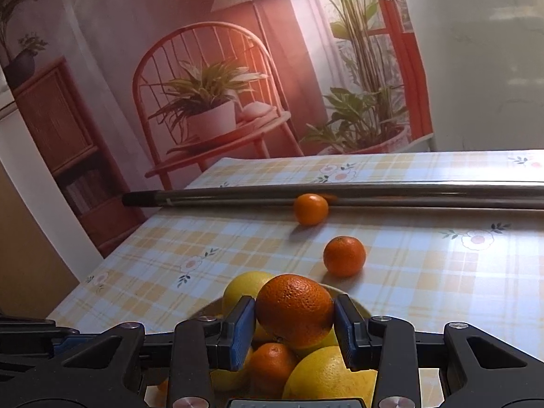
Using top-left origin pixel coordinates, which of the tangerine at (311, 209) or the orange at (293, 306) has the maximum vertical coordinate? the orange
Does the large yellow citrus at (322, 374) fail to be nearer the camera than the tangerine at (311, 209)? no
